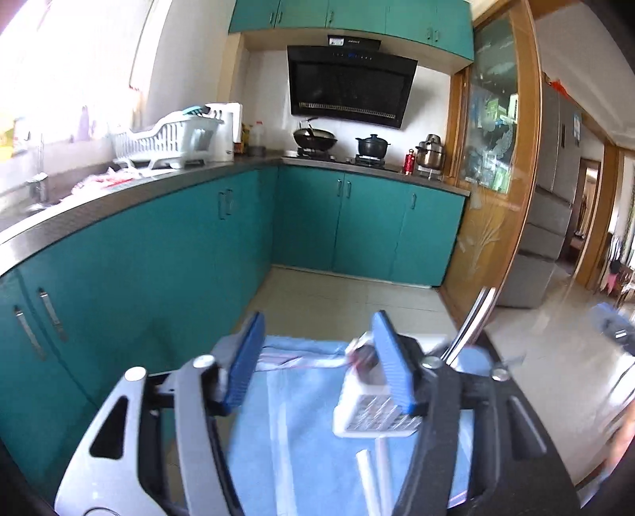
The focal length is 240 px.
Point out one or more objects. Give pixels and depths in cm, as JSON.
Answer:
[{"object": "basket", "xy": [373, 413], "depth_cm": 25.7}, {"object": "blue cloth", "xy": [302, 437], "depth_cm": 29.4}]

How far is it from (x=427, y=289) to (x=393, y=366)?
1.833m

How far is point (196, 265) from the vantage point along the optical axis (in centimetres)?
69.3

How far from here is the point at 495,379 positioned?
6.0cm

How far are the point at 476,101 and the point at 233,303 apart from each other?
202.4 cm

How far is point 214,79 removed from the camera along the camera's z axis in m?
1.244

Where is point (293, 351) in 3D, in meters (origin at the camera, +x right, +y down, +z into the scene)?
(-0.049, 0.198, 0.457)

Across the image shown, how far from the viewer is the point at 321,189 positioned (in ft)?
4.920

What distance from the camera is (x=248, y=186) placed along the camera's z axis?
3.386 feet

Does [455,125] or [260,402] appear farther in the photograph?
[455,125]

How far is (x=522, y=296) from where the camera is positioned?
143.9cm

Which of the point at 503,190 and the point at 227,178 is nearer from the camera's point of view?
the point at 227,178

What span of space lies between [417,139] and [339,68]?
85.0cm

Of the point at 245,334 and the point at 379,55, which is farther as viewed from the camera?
the point at 379,55

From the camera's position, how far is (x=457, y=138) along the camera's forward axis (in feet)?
5.040

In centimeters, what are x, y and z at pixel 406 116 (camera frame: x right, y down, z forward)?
(72.4, -111.5, 166.8)

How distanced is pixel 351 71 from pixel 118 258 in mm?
1732

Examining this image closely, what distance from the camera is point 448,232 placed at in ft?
4.945
